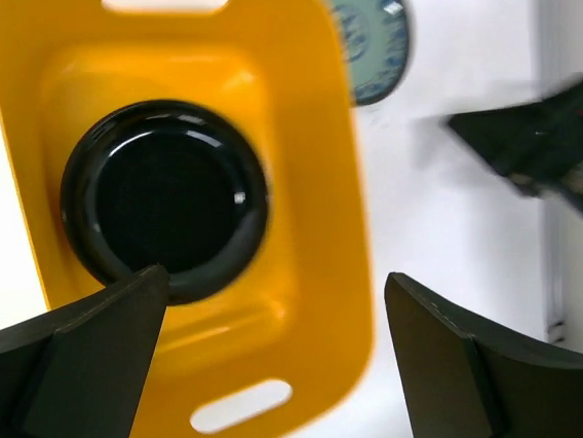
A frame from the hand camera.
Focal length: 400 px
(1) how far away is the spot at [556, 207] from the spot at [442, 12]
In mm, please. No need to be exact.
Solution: 345 mm
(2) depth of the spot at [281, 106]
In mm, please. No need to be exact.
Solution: 356 mm
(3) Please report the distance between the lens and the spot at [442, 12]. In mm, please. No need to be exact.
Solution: 471 mm
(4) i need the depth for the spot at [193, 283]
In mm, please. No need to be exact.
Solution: 303 mm
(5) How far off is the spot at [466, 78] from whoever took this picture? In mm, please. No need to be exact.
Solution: 497 mm
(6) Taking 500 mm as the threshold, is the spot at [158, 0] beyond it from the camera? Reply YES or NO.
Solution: NO
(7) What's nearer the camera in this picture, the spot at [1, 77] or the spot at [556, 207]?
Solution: the spot at [1, 77]
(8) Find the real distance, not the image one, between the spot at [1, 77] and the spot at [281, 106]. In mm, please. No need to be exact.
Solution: 208 mm
